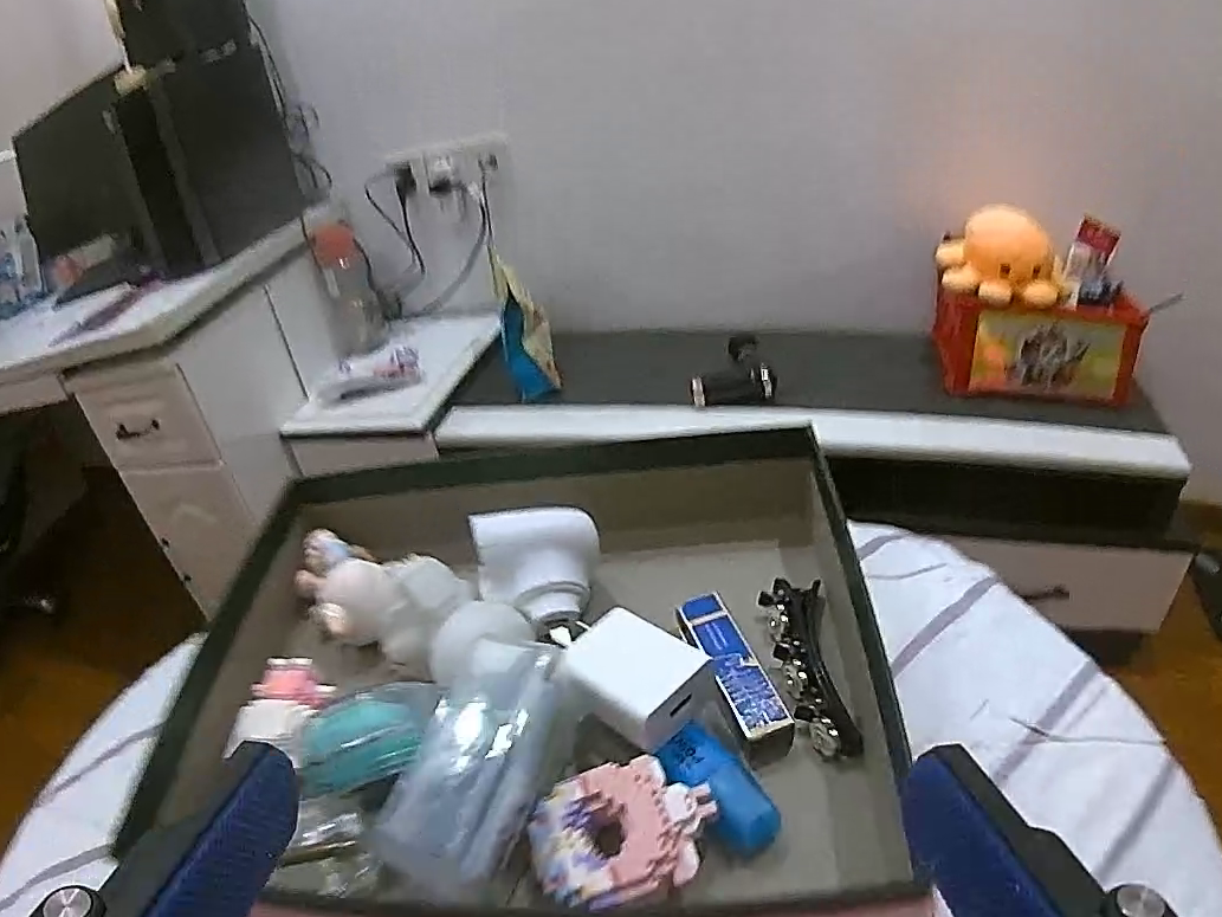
**i need to know: does the white adapter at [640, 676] go farther from the camera or closer to the camera when it's moved to the box at [995, 350]? Return JSON.**
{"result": "farther"}

**With the white adapter as the reference, is the box at [995, 350] down or up on screen? Return JSON.**
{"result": "up"}

**Answer right or left: where is the box at [995, 350] relative to the white adapter in the photo? Return JSON.**
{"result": "right"}

**Is the white adapter under 1.3 inches wide? Return JSON.**
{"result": false}

